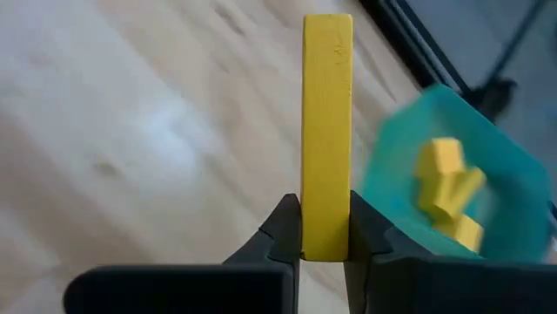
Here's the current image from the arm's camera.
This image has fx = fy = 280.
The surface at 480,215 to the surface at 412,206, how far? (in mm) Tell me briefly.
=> Just about 123 mm.
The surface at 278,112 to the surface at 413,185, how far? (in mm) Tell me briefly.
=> Just about 155 mm.
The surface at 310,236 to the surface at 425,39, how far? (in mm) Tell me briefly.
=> Just about 331 mm.
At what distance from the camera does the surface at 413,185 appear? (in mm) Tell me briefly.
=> I'd estimate 283 mm.
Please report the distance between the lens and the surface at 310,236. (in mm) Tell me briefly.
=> Its depth is about 86 mm.
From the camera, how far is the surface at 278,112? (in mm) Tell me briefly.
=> It's roughly 256 mm from the lens.
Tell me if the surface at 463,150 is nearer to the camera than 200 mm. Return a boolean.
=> false
